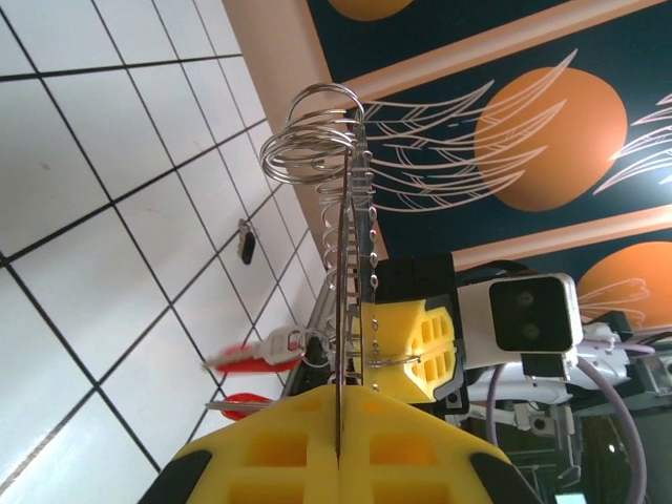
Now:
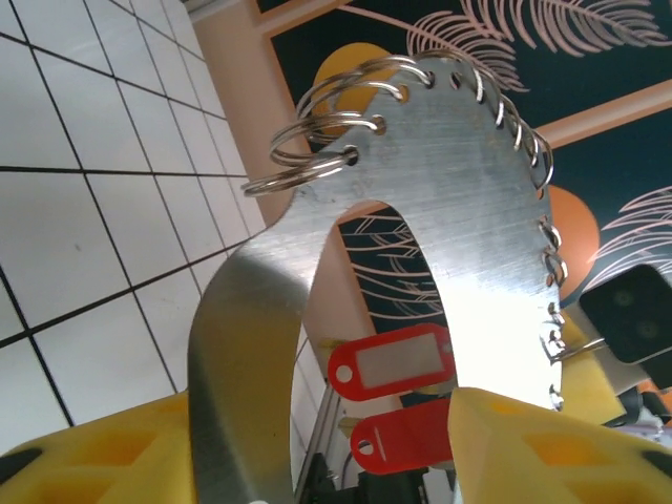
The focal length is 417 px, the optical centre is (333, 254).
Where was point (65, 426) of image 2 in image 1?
[57, 341]
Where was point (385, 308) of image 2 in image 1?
[388, 200]
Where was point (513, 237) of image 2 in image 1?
moved
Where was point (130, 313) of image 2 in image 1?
[112, 226]
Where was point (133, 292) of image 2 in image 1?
[114, 206]
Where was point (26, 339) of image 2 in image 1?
[4, 268]
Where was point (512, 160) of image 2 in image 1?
moved
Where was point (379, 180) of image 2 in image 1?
moved
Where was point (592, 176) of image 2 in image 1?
[635, 61]
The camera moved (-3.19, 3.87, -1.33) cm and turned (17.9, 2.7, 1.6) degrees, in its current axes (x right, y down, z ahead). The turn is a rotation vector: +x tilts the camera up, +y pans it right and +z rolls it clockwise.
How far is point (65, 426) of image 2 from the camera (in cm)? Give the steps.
Match in image 1: (57, 341)
Lens distortion: small
Corrected for the turn = (57, 341) rotated by (-17.9, -2.7, -1.6) degrees = (-7, 508)
Shift in y = 508 - 426 = 82 px
Pixels from centre = 508 - 254 = 254 px
Depth = (focal length · move down - pixels from centre · move ahead) / shift = (417 · 3.87 - 254 · (-1.33)) / 82 = (1613.79 - (-337.82)) / 82 = 1951.61 / 82 = 23.8 cm
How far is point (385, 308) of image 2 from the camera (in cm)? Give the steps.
Match in image 1: (388, 200)
Lens distortion: small
Corrected for the turn = (388, 200) rotated by (-17.9, -2.7, -1.6) degrees = (369, 330)
Shift in y = 330 - 308 = 22 px
Pixels from centre = 330 - 254 = 76 px
Depth = (focal length · move down - pixels from centre · move ahead) / shift = (417 · 3.87 - 76 · (-1.33)) / 22 = (1613.79 - (-101.08)) / 22 = 1714.87 / 22 = 77.9 cm
